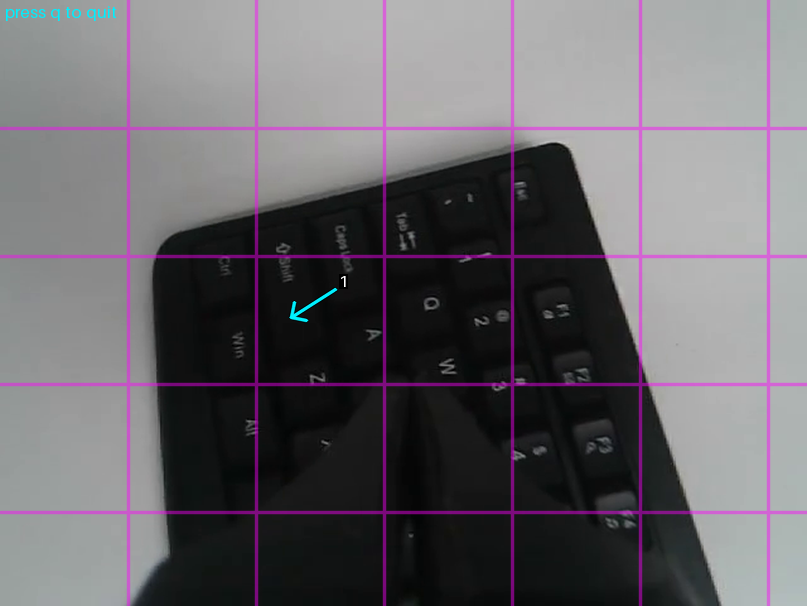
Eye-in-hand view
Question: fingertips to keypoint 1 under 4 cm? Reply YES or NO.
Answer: NO.

